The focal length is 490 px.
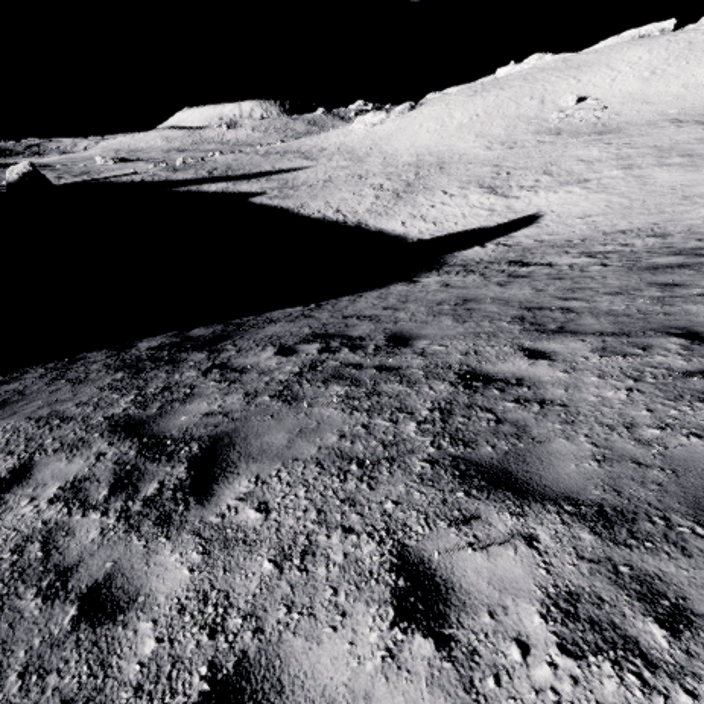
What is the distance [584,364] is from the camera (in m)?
5.54

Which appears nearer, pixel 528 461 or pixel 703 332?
pixel 528 461

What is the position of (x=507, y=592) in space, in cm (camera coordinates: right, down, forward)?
(86, 131, 266)

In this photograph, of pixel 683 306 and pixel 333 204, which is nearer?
pixel 683 306

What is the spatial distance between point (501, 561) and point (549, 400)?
7.80 ft

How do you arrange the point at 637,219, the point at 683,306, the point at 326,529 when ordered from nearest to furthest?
the point at 326,529
the point at 683,306
the point at 637,219

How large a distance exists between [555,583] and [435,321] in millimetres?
6805

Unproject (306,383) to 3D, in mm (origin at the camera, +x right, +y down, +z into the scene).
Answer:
(-562, 397, 6388)

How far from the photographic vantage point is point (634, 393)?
462 cm

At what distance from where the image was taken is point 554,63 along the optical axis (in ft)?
235

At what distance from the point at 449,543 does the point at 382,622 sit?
0.65m

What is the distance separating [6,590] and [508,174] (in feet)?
148

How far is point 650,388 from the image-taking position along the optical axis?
4.65m

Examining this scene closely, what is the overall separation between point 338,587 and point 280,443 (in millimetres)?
1960

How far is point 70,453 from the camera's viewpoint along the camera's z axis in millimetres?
5232

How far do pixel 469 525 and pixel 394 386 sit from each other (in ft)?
9.09

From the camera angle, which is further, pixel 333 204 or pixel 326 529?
pixel 333 204

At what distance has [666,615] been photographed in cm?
234

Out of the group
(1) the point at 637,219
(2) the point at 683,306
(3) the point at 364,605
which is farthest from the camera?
(1) the point at 637,219

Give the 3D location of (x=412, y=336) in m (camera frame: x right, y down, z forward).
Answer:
(1.04, -0.27, 8.03)

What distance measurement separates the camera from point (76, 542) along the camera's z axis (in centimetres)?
383

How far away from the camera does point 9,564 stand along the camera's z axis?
370 cm

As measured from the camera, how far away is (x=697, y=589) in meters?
2.42
